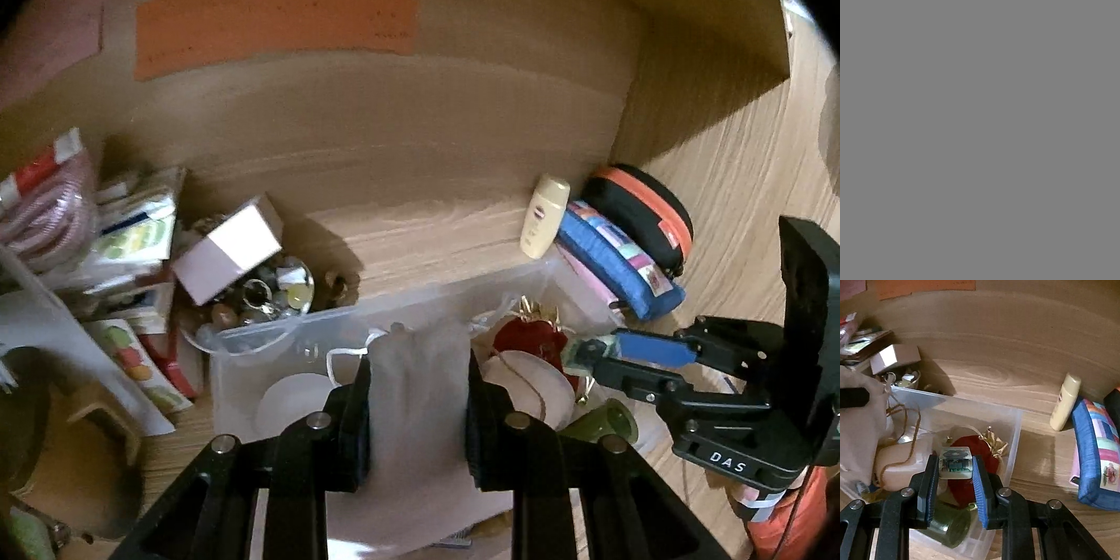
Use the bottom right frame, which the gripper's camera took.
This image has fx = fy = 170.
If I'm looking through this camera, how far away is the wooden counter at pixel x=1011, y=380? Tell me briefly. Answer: Close to 29.4 cm.
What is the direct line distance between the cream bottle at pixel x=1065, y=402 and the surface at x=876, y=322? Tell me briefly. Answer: Roughly 39.7 cm.
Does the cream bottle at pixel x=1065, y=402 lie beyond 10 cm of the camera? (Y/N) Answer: Y
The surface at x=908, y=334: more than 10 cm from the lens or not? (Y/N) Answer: Y
